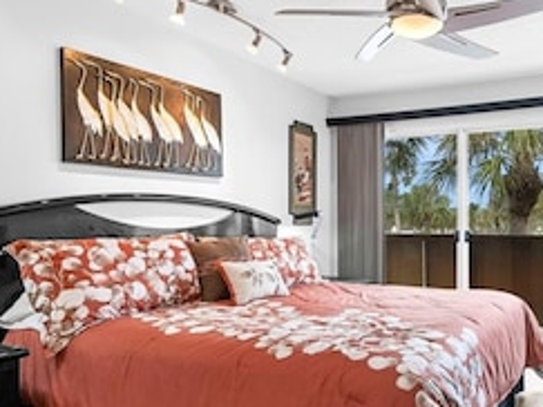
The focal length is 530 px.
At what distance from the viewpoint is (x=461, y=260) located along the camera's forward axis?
4679mm

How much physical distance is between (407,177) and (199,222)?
229 cm

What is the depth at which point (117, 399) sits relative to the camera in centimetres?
227

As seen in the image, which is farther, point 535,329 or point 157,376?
point 535,329

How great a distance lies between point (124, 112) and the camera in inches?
141

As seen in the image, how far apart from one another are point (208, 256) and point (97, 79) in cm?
119

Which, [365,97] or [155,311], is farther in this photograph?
[365,97]

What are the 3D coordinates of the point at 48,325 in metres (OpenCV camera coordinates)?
(-0.91, 0.55, 2.58)

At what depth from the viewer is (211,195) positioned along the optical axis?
163 inches

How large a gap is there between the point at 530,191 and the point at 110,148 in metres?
3.49

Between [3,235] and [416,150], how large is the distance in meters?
3.60

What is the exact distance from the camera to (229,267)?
3.21m

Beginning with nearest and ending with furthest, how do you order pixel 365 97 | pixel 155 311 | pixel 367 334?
pixel 367 334
pixel 155 311
pixel 365 97

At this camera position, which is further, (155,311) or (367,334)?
(155,311)

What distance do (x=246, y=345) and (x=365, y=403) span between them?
1.92 ft

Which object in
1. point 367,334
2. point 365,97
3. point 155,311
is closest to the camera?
point 367,334

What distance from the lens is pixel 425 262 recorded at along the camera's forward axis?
530cm

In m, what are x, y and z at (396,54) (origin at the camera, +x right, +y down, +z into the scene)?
(0.99, -1.12, 4.00)

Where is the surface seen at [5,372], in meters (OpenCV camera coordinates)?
(-1.01, 0.69, 2.40)

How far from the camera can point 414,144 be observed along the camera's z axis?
17.1 ft

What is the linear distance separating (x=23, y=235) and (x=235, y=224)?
5.02 ft

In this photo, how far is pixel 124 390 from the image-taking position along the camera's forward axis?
225 centimetres

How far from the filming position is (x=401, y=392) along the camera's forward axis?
152cm
